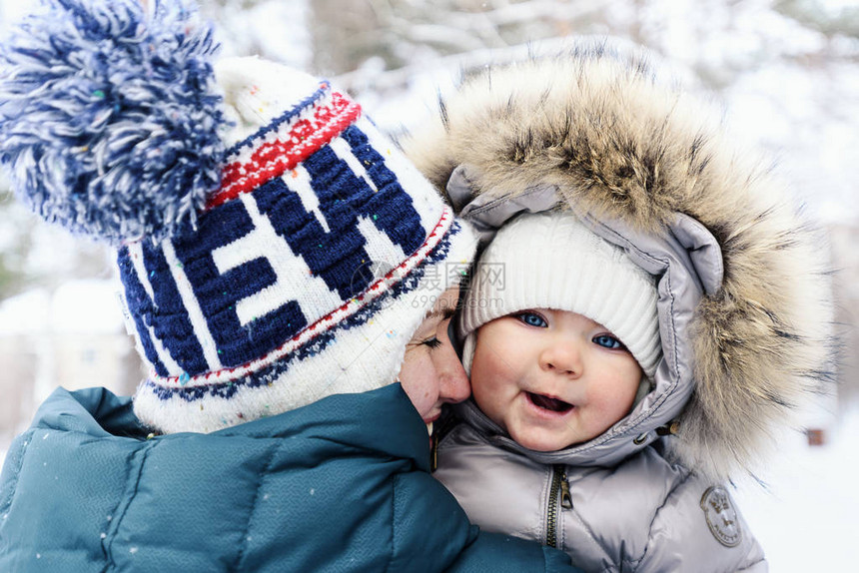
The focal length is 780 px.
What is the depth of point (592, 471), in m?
0.61
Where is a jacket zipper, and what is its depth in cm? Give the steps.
Location: (552, 502)
Edges: (550, 546), (561, 465)
Size in the image = sqrt((561 - 550)^2 + (546 - 465)^2) = 82 px
Actual size: about 6.2 cm
Depth = focal length * actual size / size in the image = 780 * 6.2 / 82 = 59.0 cm
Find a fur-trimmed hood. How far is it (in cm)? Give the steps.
Location: (665, 229)
Edges: (506, 67), (797, 402)
Size in the image = sqrt((797 - 506)^2 + (402 - 67)^2) = 444 px
Actual size: about 32.7 cm
Depth = focal length * actual size / size in the image = 780 * 32.7 / 444 = 57.4 cm
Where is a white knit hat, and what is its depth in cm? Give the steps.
Location: (563, 284)
Edges: (477, 264), (655, 305)
Size in the image = sqrt((655 - 477)^2 + (305 - 264)^2) = 183 px
Actual size: about 13.6 cm
Depth = focal length * actual size / size in the image = 780 * 13.6 / 183 = 58.0 cm
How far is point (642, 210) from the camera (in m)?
0.55
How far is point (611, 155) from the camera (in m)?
0.55
